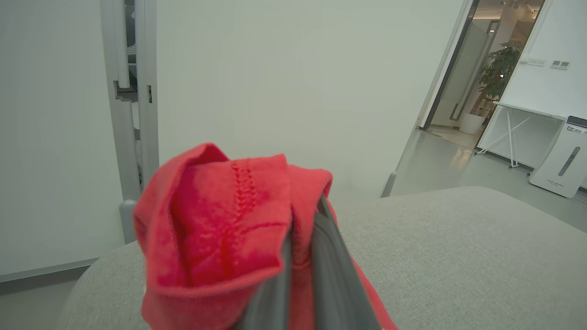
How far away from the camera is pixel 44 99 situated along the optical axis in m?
0.372

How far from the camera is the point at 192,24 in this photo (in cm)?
43.6

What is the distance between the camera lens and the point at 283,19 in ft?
1.689

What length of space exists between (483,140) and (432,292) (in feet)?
11.891

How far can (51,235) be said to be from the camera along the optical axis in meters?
0.466

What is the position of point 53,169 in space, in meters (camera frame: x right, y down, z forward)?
(-0.473, 0.010, 0.421)

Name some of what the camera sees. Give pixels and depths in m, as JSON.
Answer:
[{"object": "seat", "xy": [458, 247], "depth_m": 0.363}]

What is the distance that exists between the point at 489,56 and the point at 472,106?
762 millimetres

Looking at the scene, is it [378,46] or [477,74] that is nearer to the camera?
[378,46]

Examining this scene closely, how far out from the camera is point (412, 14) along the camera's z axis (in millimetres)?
689

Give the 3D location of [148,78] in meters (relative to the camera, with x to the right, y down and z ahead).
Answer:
(-0.290, -0.171, 0.441)

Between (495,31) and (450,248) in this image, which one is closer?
(450,248)

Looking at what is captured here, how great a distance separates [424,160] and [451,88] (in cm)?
189.8

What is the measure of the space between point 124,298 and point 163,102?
38.2cm

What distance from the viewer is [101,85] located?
407 millimetres

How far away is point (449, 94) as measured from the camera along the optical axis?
3.440 meters

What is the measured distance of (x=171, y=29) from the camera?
42.3 cm

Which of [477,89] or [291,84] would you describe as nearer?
[291,84]
